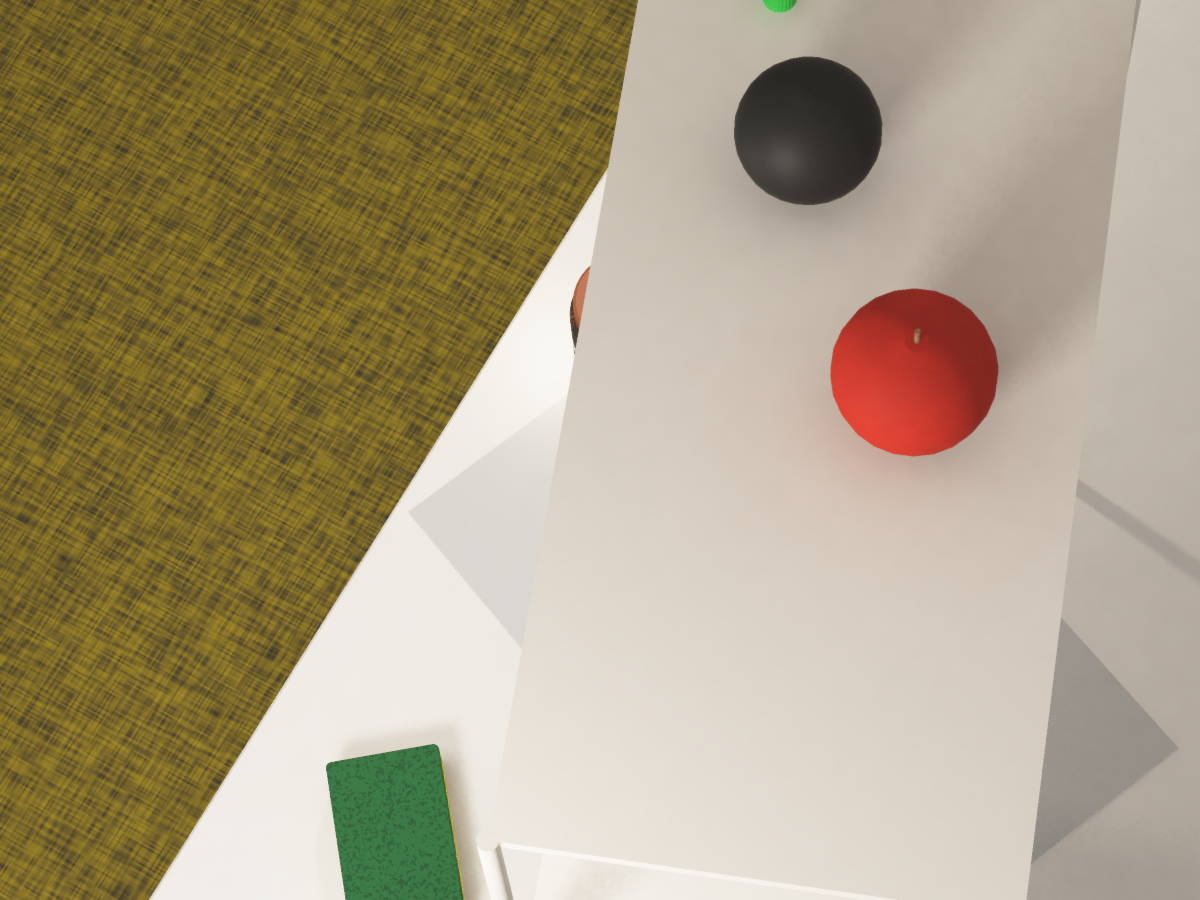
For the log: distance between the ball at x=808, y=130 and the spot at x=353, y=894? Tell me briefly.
I get 0.79 metres.

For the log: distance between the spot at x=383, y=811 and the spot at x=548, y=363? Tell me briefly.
I get 0.33 metres.

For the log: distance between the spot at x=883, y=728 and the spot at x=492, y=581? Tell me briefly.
I get 0.80 metres.

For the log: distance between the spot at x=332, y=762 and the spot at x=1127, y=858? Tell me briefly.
I get 0.49 metres.

